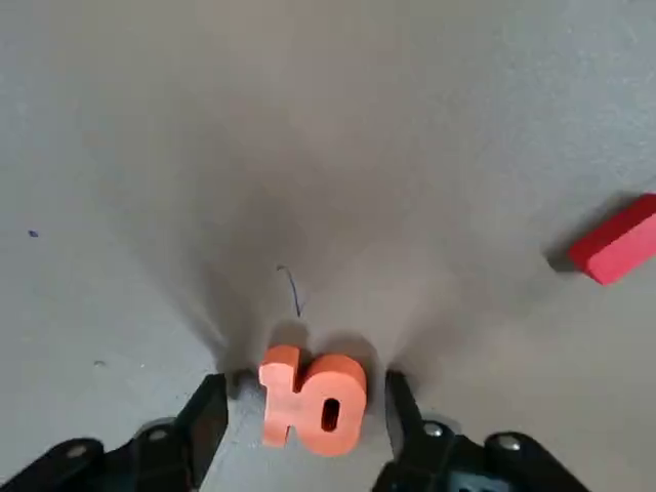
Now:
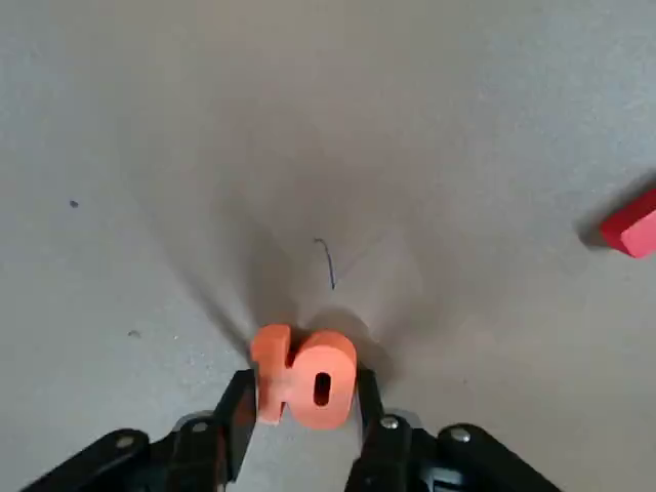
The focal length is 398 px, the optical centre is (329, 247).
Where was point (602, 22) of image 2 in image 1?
[562, 47]
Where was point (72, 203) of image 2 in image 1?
[31, 233]
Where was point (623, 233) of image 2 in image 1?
[591, 258]
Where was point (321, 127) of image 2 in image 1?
[282, 155]
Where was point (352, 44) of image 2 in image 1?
[310, 71]
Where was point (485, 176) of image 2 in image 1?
[450, 202]
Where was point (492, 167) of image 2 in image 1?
[457, 193]
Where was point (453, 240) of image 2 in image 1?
[420, 267]
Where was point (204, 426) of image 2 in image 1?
on the gripper
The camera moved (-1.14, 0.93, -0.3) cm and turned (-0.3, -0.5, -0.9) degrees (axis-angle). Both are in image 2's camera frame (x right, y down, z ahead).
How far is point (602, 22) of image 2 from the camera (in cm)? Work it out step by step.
Same point in image 1: (562, 47)
Lens distortion: small
With the camera's turn undone = (562, 47) rotated by (0.3, 0.5, 0.9) degrees = (570, 47)
Disparity in x = 570 - 602 = -32 px
Pixels from centre = 570 - 329 = 241 px
Depth = (focal length * move right - pixels from centre * move ahead) / disparity = (398 * (-1.14) - 241 * (-0.3)) / (-32) = (-453.72 - (-72.3)) / (-32) = -381.42 / (-32) = 11.9 cm
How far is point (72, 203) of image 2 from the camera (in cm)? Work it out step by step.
Same point in image 1: (31, 233)
Lens distortion: small
With the camera's turn undone = (31, 233) rotated by (0.3, 0.5, 0.9) degrees = (37, 226)
Disparity in x = 37 - 72 = -35 px
Pixels from centre = 37 - 329 = -292 px
Depth = (focal length * move right - pixels from centre * move ahead) / disparity = (398 * (-1.14) - (-292) * (-0.3)) / (-35) = (-453.72 - 87.6) / (-35) = -541.32 / (-35) = 15.5 cm
